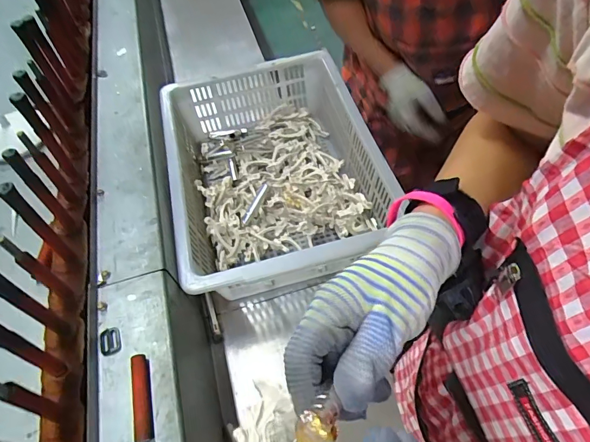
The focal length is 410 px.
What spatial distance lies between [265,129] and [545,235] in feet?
2.46

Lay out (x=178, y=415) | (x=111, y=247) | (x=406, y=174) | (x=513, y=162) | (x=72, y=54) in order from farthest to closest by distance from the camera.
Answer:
(x=406, y=174) > (x=72, y=54) > (x=111, y=247) > (x=178, y=415) > (x=513, y=162)

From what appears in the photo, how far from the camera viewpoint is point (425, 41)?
621 mm

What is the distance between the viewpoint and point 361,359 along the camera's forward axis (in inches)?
9.10

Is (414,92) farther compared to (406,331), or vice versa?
(414,92)

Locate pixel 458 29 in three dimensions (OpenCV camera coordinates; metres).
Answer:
(0.242, -0.284, 0.614)

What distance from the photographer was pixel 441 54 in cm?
63.9

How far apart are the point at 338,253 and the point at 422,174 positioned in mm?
528

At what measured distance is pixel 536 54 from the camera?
28.0 centimetres

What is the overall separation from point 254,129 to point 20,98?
19.25 inches

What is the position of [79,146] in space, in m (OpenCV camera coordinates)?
(-0.348, -0.121, 0.670)

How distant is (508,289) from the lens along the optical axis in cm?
26.9

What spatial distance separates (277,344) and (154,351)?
0.24m

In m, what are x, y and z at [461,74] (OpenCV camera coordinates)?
(0.136, -0.120, 0.339)

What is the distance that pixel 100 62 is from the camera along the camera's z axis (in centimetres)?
81.2

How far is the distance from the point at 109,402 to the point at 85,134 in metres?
0.45

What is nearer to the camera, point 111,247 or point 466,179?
point 466,179

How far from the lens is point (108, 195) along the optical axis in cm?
63.8

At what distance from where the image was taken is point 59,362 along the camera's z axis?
1.485 feet

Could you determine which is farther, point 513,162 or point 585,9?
point 513,162

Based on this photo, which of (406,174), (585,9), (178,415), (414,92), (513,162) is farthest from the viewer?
(406,174)

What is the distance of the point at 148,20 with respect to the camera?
3.392 ft

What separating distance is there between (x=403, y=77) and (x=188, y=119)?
0.45 m
